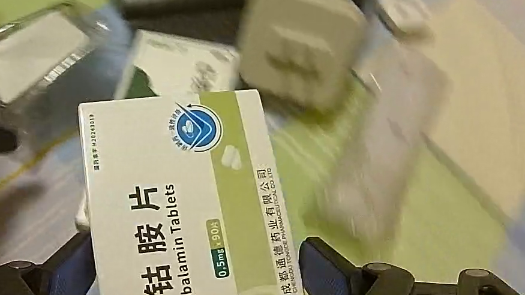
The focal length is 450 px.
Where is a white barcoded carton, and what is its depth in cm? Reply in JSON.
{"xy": [195, 251], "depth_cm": 12.9}
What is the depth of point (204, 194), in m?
0.137
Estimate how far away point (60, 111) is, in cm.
24.3
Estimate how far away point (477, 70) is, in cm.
28.8
